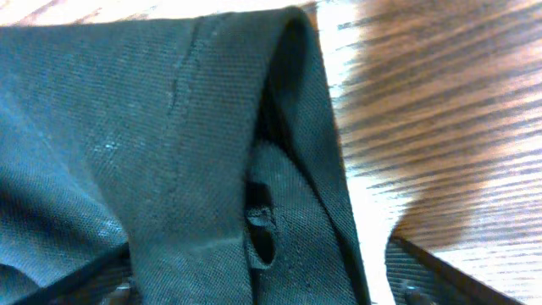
- What's the depth of the surface at (x=41, y=236) in this frame? (Unit: cm) Return JSON.
- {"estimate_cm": 9.8}
- Measure the straight-line distance from the surface at (x=319, y=274) to the surface at (x=210, y=142). (Unit: cm) Return JSON.
- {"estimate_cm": 5.5}
- is the surface at (x=210, y=142) closer than 10 cm to the camera
Return JSON.
- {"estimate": true}
- Any idea how far the surface at (x=434, y=178) is from the surface at (x=41, y=236)? (Unit: cm) Return JSON.
- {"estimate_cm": 13.4}
- The surface at (x=319, y=274) and the surface at (x=509, y=56): which one is nearer to the camera? Return JSON.
- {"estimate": "surface at (x=509, y=56)"}
- Does the surface at (x=411, y=106) fall at a range of less than 13 cm from the camera? Return JSON.
- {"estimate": true}
- Check: the surface at (x=204, y=204) nearer than 9 cm to camera? Return JSON.
- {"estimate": true}
- Is the gap between the camera and the surface at (x=434, y=178) smaller than 20 cm? Return JSON.
- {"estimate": true}
